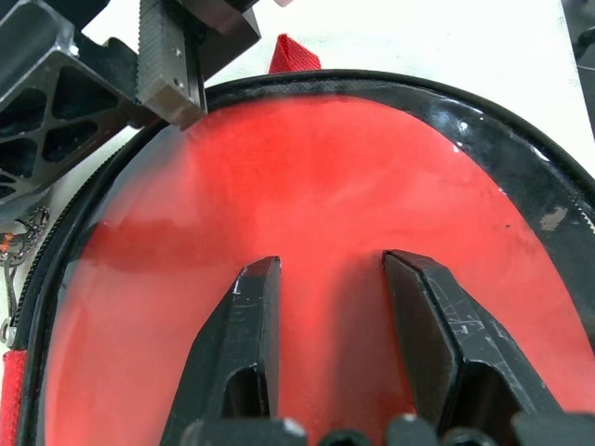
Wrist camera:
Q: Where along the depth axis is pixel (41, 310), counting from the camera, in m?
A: 0.101 m, roughly.
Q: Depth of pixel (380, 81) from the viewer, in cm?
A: 12.4 cm.
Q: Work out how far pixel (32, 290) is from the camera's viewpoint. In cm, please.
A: 10.4 cm.
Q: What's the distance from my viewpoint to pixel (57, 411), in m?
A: About 0.092 m from the camera.
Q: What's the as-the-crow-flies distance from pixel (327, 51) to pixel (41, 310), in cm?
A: The distance is about 15.2 cm.
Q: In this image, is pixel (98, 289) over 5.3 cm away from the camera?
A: Yes
